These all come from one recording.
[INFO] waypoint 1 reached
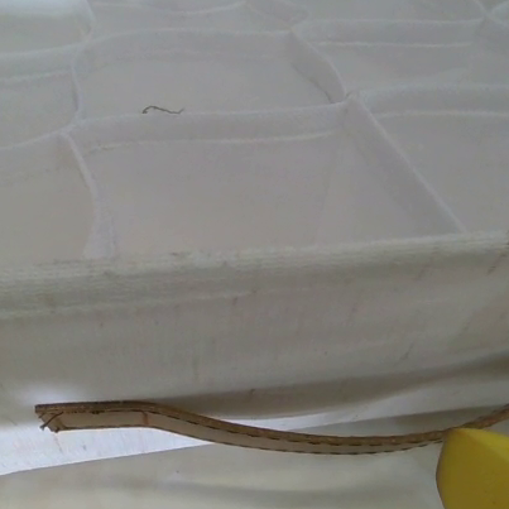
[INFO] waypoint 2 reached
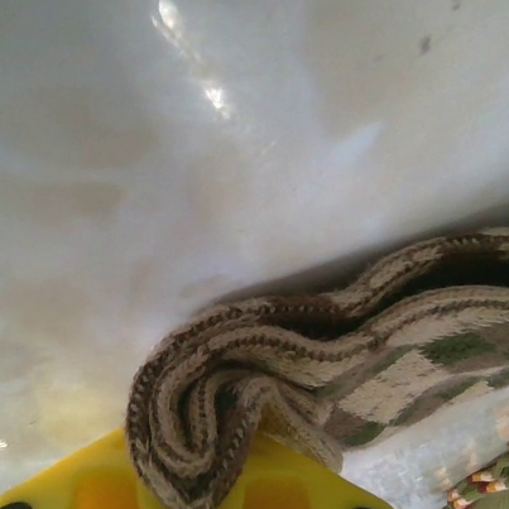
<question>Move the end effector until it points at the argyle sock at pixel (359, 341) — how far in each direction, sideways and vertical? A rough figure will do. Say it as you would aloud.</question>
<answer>right: three centimetres, up: three centimetres</answer>
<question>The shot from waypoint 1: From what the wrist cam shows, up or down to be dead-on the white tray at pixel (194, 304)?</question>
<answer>up</answer>
